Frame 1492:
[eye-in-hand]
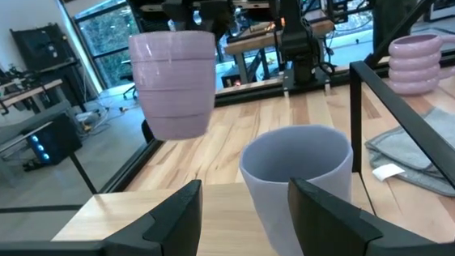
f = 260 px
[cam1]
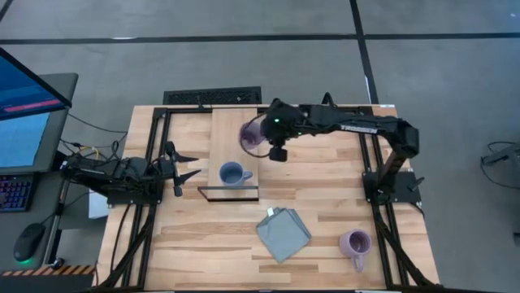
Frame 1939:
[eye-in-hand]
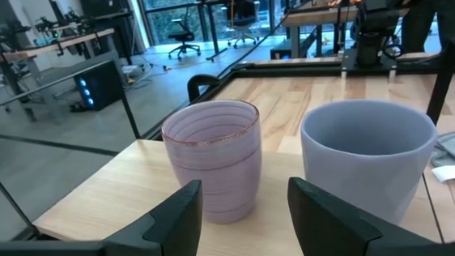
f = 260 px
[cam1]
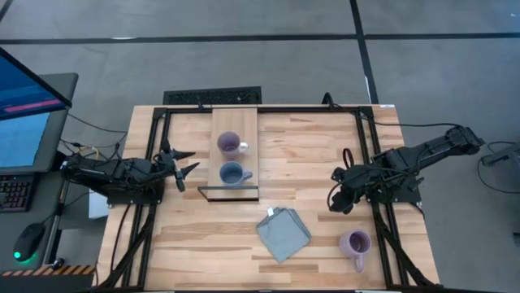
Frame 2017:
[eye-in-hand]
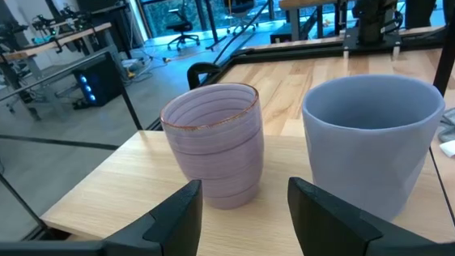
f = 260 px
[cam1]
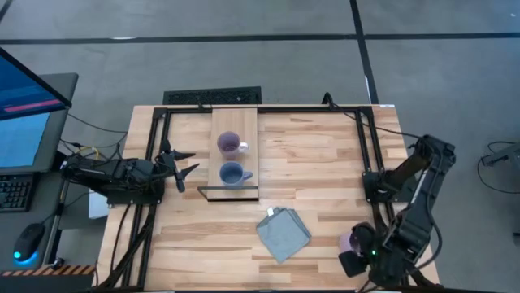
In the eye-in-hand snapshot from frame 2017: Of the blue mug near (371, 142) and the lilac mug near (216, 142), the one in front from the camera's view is the blue mug.
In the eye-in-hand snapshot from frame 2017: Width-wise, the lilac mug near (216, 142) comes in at 0.078 m.
